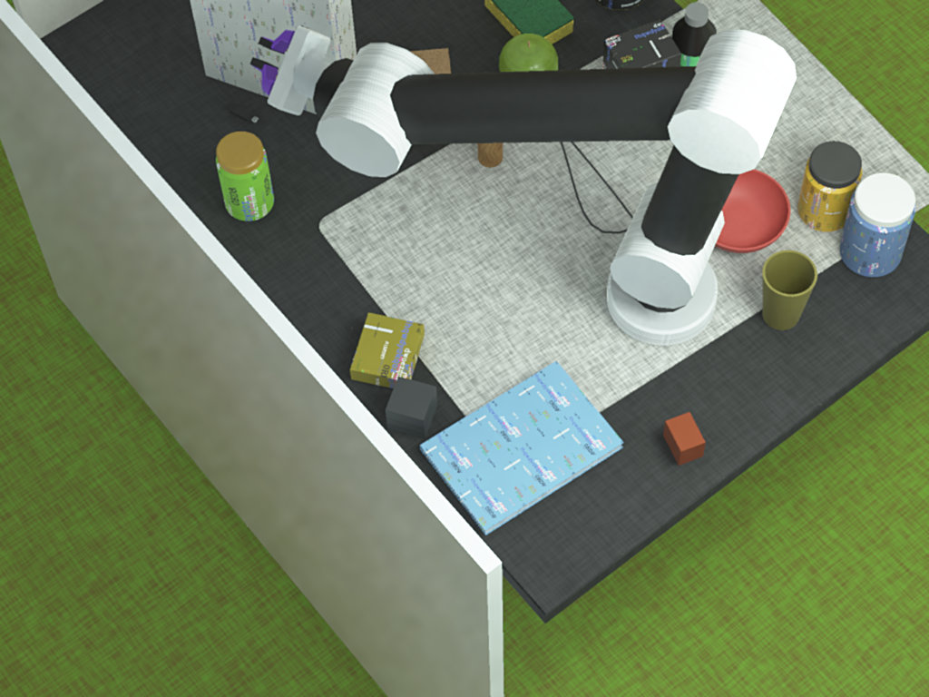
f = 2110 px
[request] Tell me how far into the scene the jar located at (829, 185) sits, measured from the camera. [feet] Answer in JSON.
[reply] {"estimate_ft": 8.6}
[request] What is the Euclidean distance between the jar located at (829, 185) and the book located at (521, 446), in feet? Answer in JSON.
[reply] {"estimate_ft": 1.7}
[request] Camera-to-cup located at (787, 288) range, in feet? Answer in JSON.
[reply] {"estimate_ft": 8.7}
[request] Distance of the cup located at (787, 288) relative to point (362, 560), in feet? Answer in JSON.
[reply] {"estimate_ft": 2.1}
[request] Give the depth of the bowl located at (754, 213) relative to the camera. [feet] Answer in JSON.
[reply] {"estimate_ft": 8.9}
